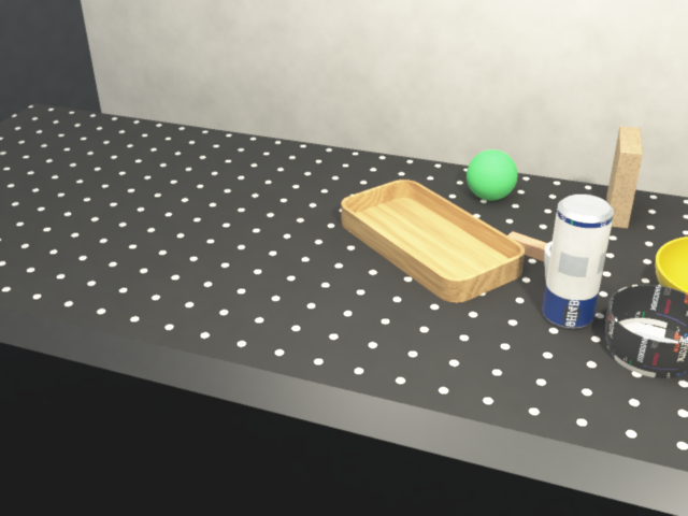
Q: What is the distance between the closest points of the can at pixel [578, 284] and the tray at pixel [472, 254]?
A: 5.6 centimeters.
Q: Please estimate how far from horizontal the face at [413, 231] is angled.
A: 0°.
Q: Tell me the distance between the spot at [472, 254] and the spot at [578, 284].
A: 17.5 centimeters.
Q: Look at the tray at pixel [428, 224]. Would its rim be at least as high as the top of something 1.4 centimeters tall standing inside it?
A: Yes.
